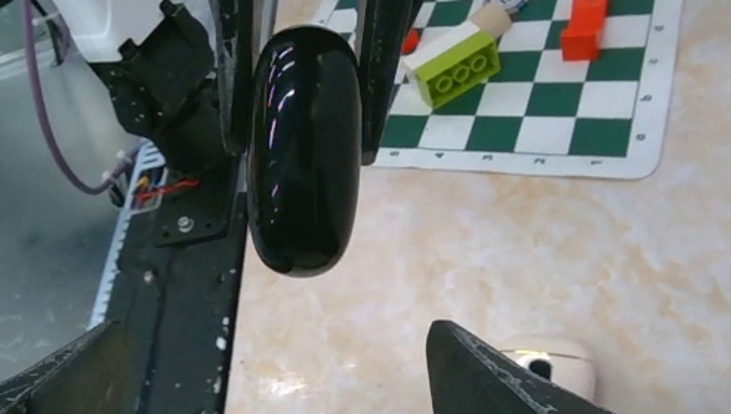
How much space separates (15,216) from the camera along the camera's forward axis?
2.043 feet

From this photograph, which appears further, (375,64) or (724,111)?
(724,111)

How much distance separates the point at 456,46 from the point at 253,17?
413 millimetres

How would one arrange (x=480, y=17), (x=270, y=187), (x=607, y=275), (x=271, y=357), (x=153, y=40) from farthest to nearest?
(x=480, y=17) → (x=153, y=40) → (x=271, y=357) → (x=607, y=275) → (x=270, y=187)

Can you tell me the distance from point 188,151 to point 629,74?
1.152 feet

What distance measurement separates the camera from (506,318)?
0.404 m

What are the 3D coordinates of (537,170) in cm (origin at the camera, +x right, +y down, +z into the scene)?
(11.9, -2.5, 46.8)

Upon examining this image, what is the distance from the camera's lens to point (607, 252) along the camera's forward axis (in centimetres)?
41.4

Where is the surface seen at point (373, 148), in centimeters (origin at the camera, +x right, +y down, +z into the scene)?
(0.1, -1.3, 14.8)

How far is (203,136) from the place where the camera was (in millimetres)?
539

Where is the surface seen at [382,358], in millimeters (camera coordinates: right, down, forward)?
(10, 98, 410)

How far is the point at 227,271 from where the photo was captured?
49.2 cm

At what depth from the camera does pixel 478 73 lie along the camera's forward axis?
21.22 inches

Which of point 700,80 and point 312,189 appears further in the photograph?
point 700,80

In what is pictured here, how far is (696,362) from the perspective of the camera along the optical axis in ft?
1.170

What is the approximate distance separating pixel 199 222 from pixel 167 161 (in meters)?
0.069

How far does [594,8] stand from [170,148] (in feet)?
1.180

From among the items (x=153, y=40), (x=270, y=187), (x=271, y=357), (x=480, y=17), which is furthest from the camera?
(x=480, y=17)

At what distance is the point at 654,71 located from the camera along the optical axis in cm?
49.3

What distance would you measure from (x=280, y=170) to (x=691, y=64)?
454mm

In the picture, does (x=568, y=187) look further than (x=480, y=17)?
No

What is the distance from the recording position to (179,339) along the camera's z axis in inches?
18.21

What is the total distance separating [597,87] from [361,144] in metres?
0.400
